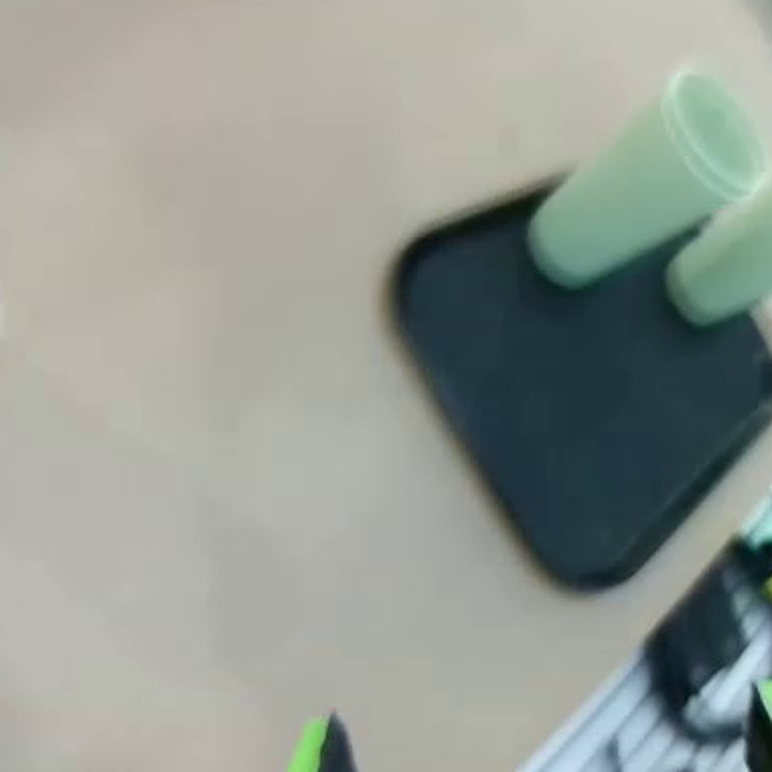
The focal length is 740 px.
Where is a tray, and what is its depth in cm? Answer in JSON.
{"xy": [600, 394], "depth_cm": 51.9}
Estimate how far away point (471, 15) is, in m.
0.54
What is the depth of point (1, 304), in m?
0.31
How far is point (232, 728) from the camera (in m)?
0.33
